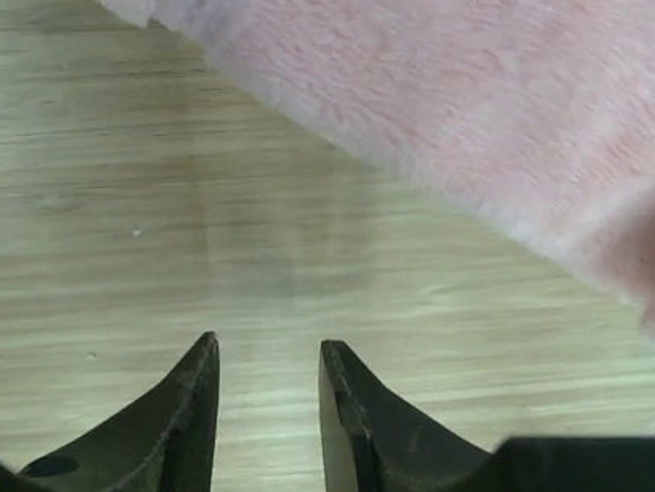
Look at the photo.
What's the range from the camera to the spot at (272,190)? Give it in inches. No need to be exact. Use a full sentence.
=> The range from the camera to the spot at (272,190) is 6 in.
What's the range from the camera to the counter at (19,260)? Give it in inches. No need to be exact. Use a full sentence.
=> The range from the camera to the counter at (19,260) is 6 in.
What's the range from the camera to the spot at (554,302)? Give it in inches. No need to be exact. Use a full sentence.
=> The range from the camera to the spot at (554,302) is 7 in.
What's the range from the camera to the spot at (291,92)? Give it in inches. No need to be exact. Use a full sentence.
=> The range from the camera to the spot at (291,92) is 4 in.
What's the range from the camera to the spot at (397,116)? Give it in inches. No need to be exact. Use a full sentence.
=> The range from the camera to the spot at (397,116) is 5 in.
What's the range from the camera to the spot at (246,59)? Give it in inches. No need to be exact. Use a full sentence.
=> The range from the camera to the spot at (246,59) is 4 in.
